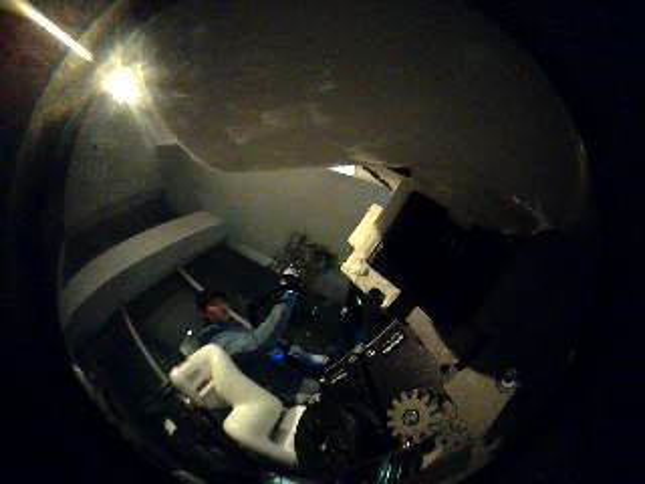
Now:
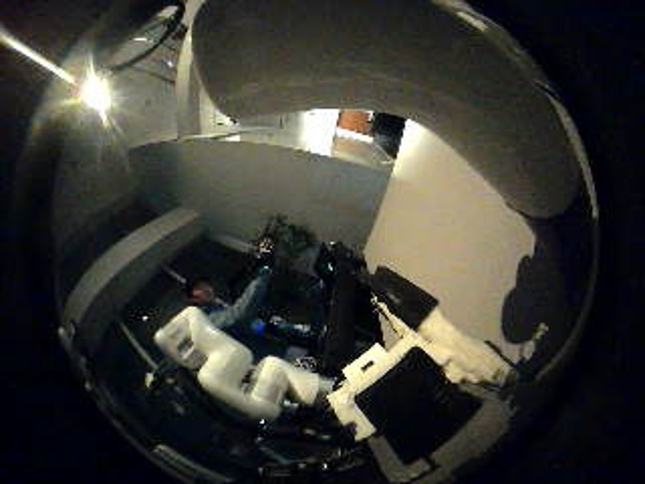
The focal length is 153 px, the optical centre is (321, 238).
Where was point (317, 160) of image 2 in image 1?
[348, 181]
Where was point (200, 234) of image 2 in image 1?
[220, 241]
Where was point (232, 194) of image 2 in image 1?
[258, 206]
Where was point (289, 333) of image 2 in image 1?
[306, 368]
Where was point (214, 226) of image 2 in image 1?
[235, 235]
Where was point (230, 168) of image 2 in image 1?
[258, 180]
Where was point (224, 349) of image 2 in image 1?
[256, 403]
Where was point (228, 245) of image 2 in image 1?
[247, 255]
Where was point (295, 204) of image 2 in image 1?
[320, 223]
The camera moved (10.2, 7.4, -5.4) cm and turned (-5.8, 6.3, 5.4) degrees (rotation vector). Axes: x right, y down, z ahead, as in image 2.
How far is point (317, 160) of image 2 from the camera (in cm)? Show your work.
In image 1: (348, 181)
Lens distortion: small
With the camera's turn undone = (348, 181) rotated by (5.8, -6.3, -5.4) degrees = (325, 162)
Parallax in x = 325 - 317 = 8 px, too small to triangulate
Depth ≈ 167.3 cm
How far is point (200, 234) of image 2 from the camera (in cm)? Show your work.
In image 1: (220, 241)
Lens distortion: too large to triangulate
Depth ≈ 266.9 cm
